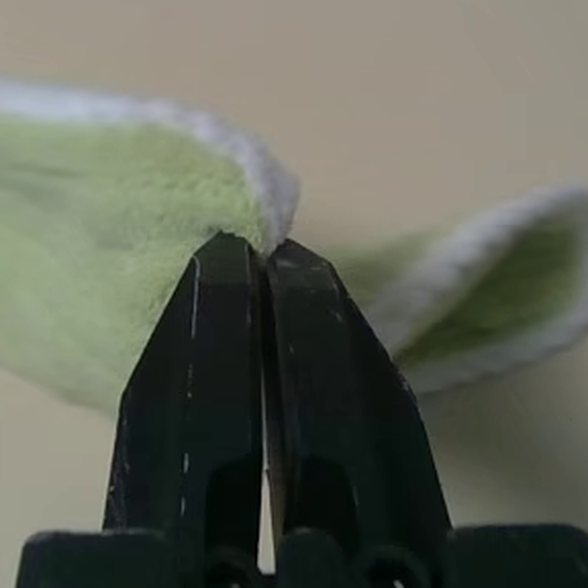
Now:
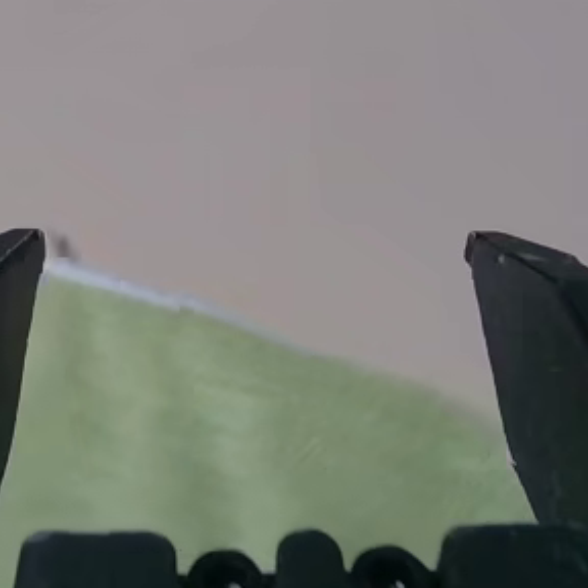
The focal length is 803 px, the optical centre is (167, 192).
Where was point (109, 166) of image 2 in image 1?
[122, 37]
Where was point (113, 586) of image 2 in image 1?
on the gripper
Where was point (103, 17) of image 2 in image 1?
out of view
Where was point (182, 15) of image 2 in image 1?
out of view
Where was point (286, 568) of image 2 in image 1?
on the gripper
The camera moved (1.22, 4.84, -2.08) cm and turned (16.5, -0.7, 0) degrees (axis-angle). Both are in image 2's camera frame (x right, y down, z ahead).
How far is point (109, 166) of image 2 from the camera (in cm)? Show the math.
Same point in image 1: (122, 37)
Lens distortion: small
Corrected for the turn = (122, 37) rotated by (-16.5, 0.7, 0) degrees = (132, 270)
Shift in y = 270 − 166 = 104 px
Pixels from centre = 270 − 192 = 78 px
Depth = (focal length × move down − pixels from centre × move ahead) / shift = (803 × 4.84 − 78 × (-2.08)) / 104 = (3886.52 − (-162.24)) / 104 = 4048.76 / 104 = 38.9 cm
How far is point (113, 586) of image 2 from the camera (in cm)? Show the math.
Same point in image 1: it moves with the camera, so can't triangulate
Depth by eye ≈ 6.0 cm
